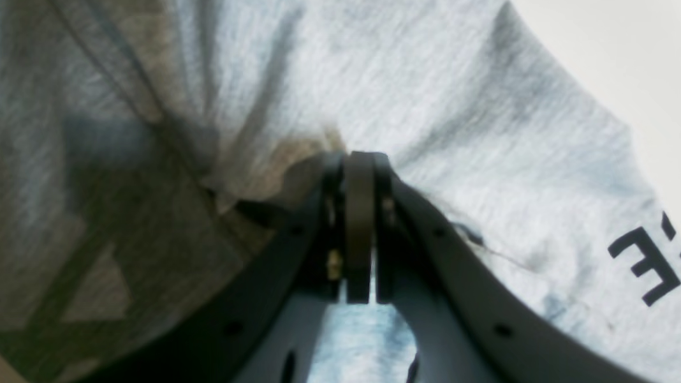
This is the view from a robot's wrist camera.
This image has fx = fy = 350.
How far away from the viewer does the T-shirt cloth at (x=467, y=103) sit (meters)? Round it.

0.13

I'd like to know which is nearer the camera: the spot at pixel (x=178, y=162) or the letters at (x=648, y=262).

spot at pixel (x=178, y=162)

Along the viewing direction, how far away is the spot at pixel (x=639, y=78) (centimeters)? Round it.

14

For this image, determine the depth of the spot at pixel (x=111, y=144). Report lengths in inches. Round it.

5

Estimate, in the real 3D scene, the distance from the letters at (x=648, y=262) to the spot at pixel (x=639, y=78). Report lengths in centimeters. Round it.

8

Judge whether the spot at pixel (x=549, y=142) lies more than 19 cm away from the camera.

No.

